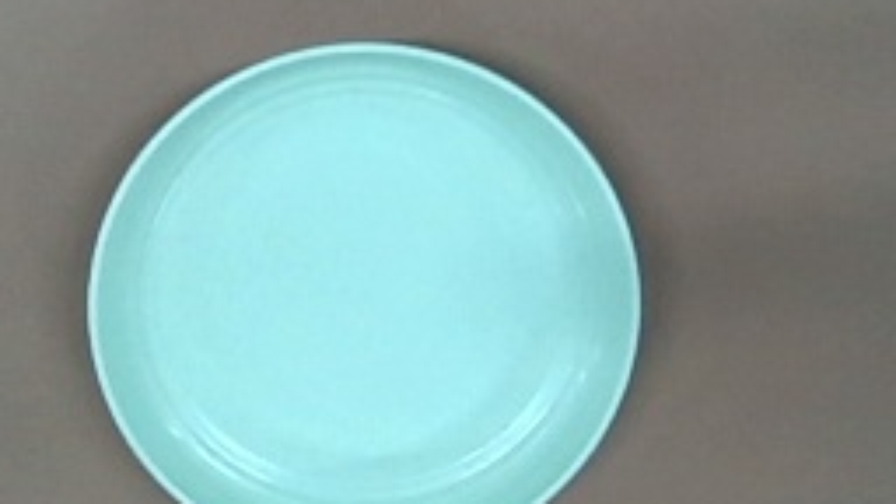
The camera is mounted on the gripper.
width (the blue plate): 7.8 inches
the blue plate distance from viewpoint: 19.9 inches
